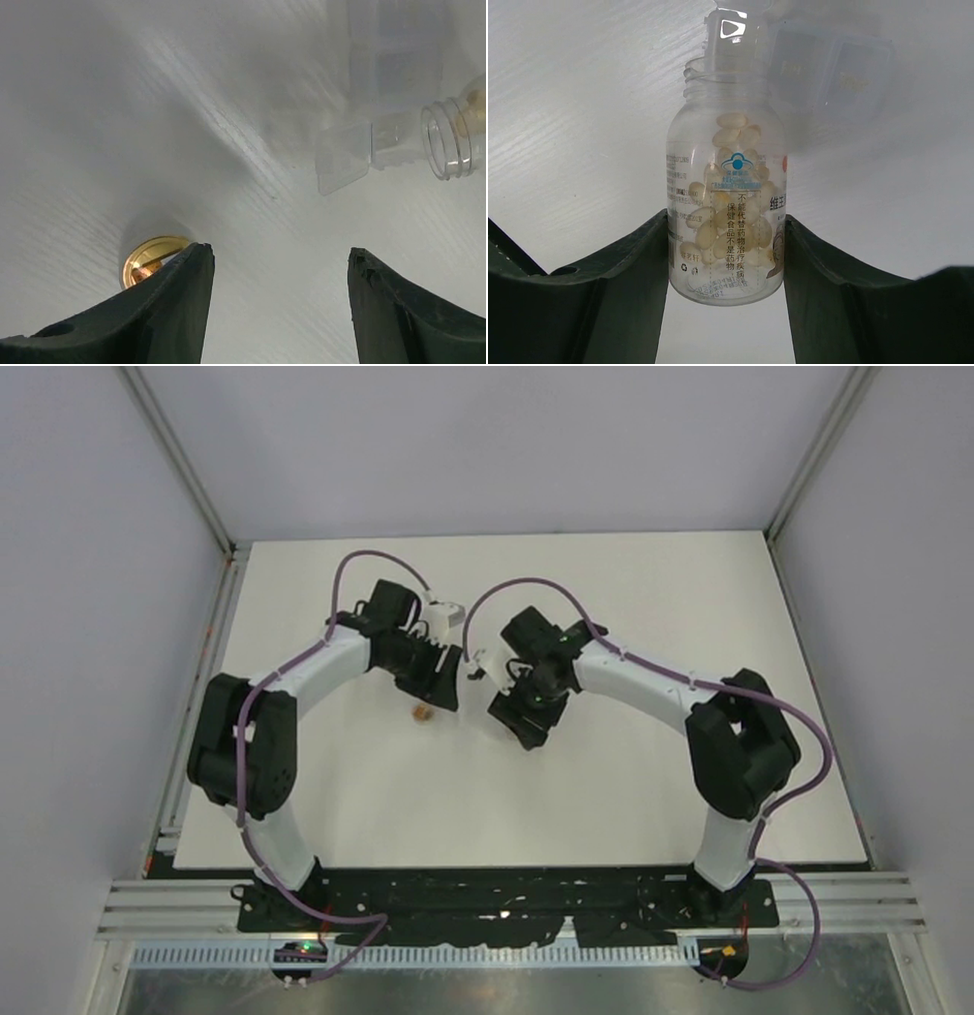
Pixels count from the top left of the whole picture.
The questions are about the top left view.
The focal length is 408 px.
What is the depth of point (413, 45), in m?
0.212
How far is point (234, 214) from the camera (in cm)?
20.2
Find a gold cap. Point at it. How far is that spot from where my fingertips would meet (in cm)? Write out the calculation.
Where the fingertips would meet: pixel (279, 254), depth ≈ 14.9 cm
Gold cap: pixel (146, 257), depth ≈ 18.0 cm
Forward = object depth - fingertip depth = 18.0 - 14.9 = 3.1 cm
Right of the fingertips ≈ -5.9 cm
Down from the fingertips ≈ 0.5 cm
Straight-line distance = √(forward² + right² + down²) = √(3.1² + (-5.9)² + 0.5²) = 6.7 cm
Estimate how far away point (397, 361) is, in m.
0.086
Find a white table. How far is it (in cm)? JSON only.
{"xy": [81, 77], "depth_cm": 15.9}
